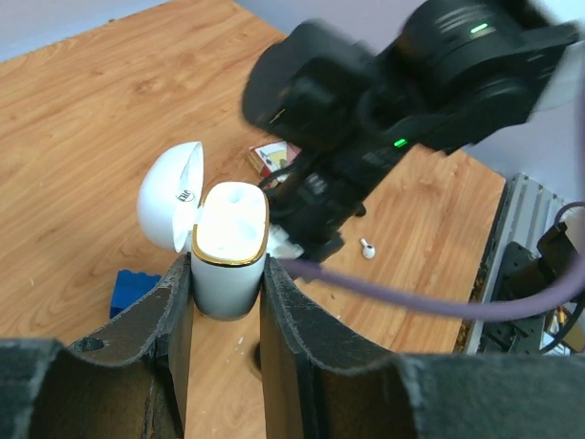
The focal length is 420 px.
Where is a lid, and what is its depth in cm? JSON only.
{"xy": [169, 194], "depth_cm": 11.4}
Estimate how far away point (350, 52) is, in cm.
23.2
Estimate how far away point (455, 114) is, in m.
0.227
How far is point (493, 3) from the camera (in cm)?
23.0
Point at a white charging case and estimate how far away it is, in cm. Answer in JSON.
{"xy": [214, 226], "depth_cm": 12.3}
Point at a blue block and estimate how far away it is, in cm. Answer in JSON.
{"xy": [133, 283], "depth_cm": 40.5}
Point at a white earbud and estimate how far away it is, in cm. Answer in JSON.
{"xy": [369, 252], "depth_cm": 54.7}
